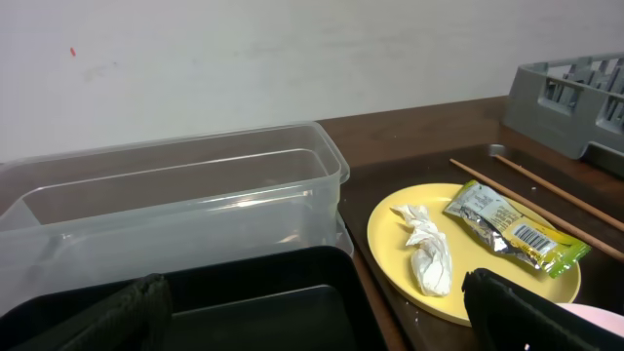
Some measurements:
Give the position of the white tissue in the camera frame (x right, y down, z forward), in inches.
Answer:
4.0, 3.0, 10.6
